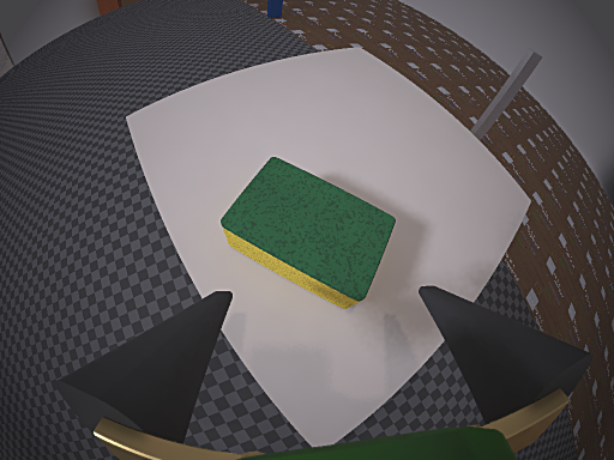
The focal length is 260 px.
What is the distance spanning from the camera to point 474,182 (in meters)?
0.243

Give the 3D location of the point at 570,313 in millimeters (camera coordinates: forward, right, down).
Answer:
(940, 1658, 525)

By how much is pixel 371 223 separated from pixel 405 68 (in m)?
2.194

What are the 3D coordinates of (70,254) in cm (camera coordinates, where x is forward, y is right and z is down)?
(15.3, -20.3, 2.1)

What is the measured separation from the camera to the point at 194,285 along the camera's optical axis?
0.163 metres

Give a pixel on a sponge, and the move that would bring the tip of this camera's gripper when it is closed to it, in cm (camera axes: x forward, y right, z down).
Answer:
(309, 232), offset (3.4, -0.8, -2.8)

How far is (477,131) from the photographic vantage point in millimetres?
1088

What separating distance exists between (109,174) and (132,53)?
0.984ft

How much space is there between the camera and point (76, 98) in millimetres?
238

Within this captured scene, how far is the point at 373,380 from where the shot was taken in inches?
5.80

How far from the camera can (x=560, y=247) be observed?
45.29 inches

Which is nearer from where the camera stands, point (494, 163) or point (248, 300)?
point (248, 300)

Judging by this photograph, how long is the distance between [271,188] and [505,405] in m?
0.156

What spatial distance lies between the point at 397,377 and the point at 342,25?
9.493 ft

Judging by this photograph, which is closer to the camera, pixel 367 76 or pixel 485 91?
pixel 367 76

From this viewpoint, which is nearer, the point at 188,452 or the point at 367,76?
the point at 188,452

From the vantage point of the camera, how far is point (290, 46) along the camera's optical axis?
32.9 centimetres

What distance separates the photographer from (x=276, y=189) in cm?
15.8
